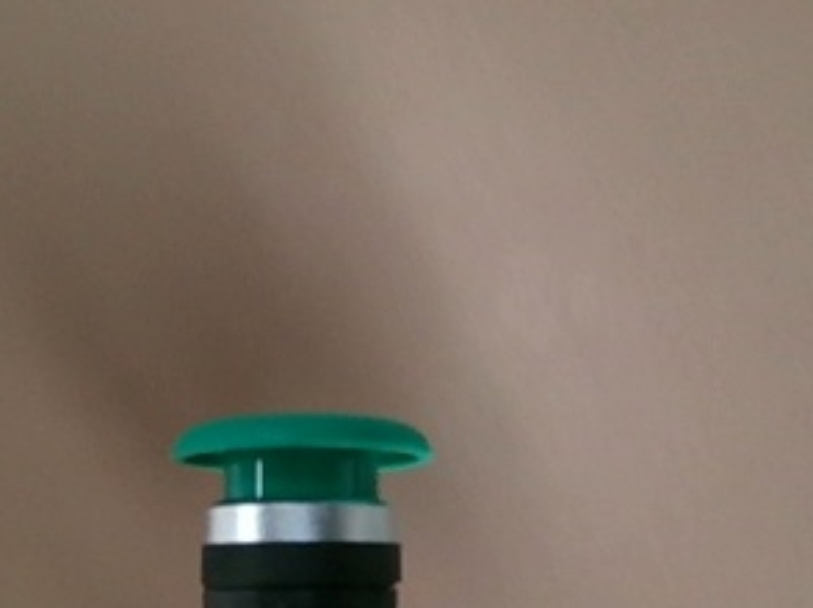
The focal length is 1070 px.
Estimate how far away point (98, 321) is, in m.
0.343
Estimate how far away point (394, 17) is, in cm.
32.7
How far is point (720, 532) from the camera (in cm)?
35.4
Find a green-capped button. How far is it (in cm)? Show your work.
Location: (288, 454)
Edges: (178, 458), (427, 458)
Span in pixels = 427 - 178 = 249 px
Real span ≈ 3.7 cm
Distance = focal length · real span / span in pixels = 1070 · 3.7 / 249 = 15.9 cm
